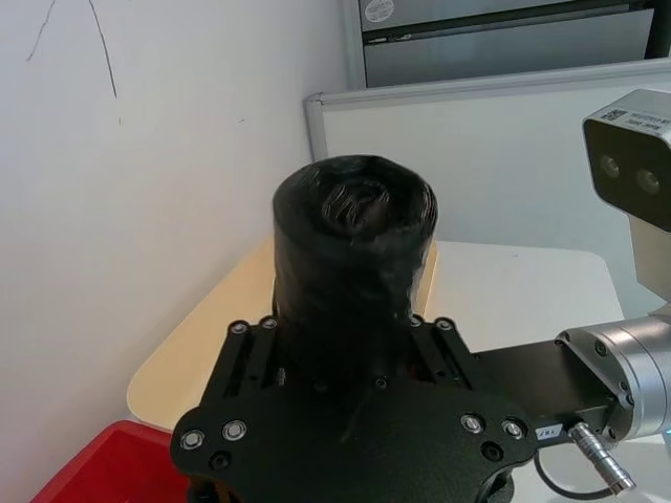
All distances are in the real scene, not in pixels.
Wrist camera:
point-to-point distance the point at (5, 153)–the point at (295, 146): 51 cm
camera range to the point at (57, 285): 37 cm
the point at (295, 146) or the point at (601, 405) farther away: the point at (295, 146)
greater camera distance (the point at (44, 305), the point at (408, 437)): the point at (44, 305)
